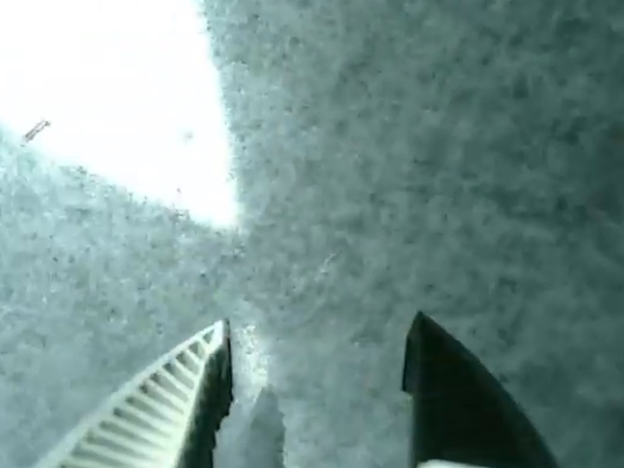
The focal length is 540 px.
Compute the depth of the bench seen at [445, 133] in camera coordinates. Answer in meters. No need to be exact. Roughly 0.13 meters from the viewpoint.
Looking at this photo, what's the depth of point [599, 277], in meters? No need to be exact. I'd estimate 0.13 meters.
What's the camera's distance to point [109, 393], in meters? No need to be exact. Looks like 0.14 meters.
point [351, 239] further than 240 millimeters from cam Nope
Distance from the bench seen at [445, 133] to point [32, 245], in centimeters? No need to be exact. Estimated: 11 centimeters.
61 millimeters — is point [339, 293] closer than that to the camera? Nope
